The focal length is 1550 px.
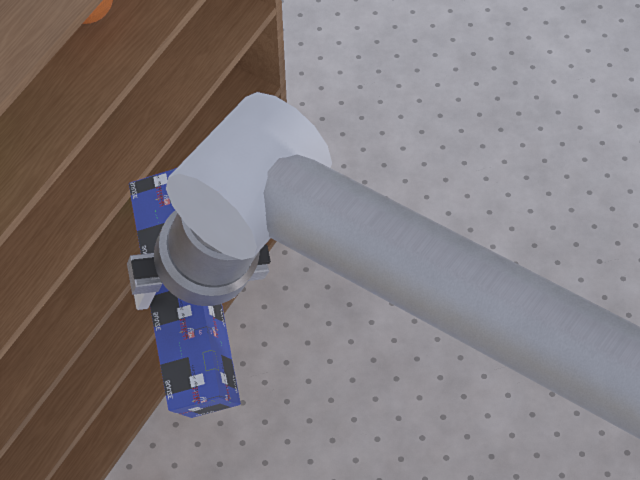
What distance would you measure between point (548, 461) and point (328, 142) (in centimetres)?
59.2

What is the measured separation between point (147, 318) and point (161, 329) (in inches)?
31.30

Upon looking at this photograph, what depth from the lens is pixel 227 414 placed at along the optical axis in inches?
81.09

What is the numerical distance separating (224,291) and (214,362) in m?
0.08

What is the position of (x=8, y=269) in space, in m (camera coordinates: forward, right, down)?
(1.636, -0.329, 0.031)

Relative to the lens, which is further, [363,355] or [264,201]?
[363,355]

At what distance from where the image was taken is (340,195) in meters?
0.92

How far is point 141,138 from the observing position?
1727mm

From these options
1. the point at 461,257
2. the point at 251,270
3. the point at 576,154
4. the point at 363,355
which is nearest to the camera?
the point at 461,257

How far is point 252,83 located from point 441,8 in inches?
22.84

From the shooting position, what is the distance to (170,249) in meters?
1.07

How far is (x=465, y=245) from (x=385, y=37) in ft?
5.08

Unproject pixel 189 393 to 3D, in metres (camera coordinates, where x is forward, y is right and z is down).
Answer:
(1.145, -0.096, 0.113)

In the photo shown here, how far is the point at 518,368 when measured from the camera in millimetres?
875

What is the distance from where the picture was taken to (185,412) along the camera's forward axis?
3.814 feet

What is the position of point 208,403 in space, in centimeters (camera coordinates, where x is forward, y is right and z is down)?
(114.9, -8.3, 12.1)

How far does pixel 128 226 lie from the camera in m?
1.85

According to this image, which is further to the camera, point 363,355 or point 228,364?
point 363,355

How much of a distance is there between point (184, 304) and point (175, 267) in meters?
0.09

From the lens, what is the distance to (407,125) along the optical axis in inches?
91.27

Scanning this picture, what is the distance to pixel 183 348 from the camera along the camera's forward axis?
1154 millimetres

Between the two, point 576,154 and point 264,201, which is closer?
point 264,201

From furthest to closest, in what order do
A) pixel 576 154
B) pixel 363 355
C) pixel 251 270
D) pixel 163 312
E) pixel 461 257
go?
pixel 576 154 → pixel 363 355 → pixel 163 312 → pixel 251 270 → pixel 461 257
